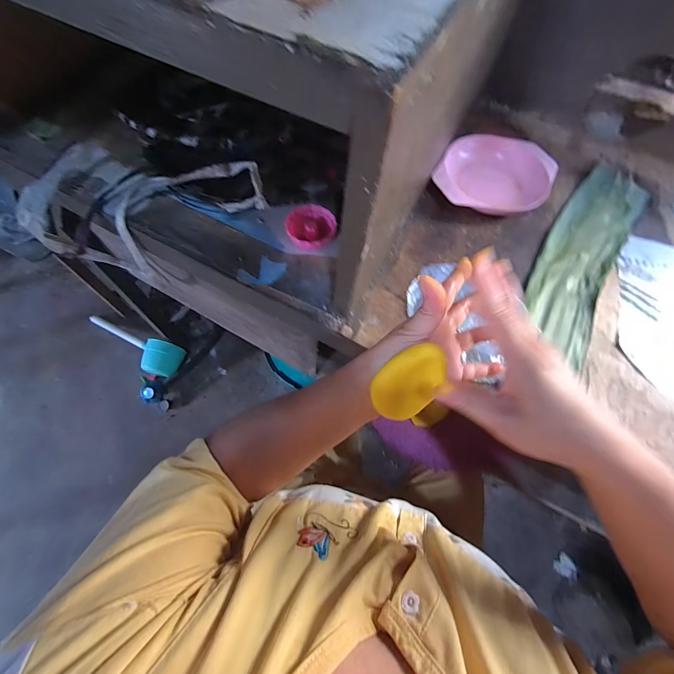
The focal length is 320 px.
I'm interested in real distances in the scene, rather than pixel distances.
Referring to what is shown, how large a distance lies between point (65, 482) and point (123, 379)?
32.3 centimetres

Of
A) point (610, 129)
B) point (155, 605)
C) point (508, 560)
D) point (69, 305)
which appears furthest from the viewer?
point (69, 305)

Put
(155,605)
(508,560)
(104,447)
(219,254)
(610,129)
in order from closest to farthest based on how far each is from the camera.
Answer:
(155,605) → (219,254) → (610,129) → (508,560) → (104,447)

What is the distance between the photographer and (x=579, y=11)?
0.468 metres

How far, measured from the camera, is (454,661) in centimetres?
19.0

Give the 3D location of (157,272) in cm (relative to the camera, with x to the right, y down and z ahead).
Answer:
(-26.9, -9.7, 48.1)

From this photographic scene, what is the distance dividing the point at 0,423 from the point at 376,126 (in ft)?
4.696

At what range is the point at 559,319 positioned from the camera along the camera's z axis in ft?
1.255

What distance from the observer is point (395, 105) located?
16.2 centimetres

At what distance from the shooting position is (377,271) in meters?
0.398

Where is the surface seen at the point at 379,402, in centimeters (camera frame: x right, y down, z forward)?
(3.4, 5.3, 26.0)

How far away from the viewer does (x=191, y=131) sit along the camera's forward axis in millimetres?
471

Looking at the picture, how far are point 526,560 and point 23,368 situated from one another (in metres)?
1.677

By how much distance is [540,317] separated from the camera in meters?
0.382

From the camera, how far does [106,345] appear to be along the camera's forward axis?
1.105 metres

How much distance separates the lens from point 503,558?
0.905 meters

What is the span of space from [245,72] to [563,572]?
126.3 centimetres

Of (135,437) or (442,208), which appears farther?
(135,437)

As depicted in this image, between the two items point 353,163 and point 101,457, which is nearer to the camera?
point 353,163

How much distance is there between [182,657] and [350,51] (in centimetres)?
31.2

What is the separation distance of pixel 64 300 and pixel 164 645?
57.78 inches

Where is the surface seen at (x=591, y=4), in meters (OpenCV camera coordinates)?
(0.365, -0.477, 0.461)
